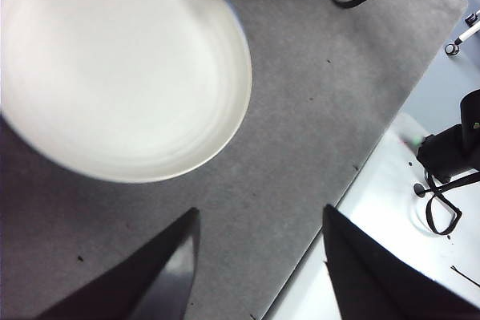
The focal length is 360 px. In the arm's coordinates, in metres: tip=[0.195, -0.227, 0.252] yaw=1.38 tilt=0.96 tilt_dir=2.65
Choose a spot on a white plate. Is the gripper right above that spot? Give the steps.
White plate: pixel (112, 58)
Where the gripper would land: (158, 297)
Gap right in the picture ≈ -0.074 m
Gap up in the picture ≈ 0.170 m
Picture right, in the arm's axes = (cos(yaw), sin(yaw)) = (cos(1.38), sin(1.38)) = (0.190, 0.982)
Picture up, in the arm's axes = (-sin(yaw), cos(yaw)) = (-0.982, 0.190)
Move = gap right * picture right + gap up * picture up = -0.074 * (0.190, 0.982) + 0.170 * (-0.982, 0.190) = (-0.181, -0.040) m
Target = tip + move = (0.195, -0.227) + (-0.181, -0.040) = (0.014, -0.267) m
Length of the move = sqrt((-0.181)^2 + (-0.040)^2) = 0.185 m
Lined up (within 0.02 m)? 0.185 >= 0.02, so no
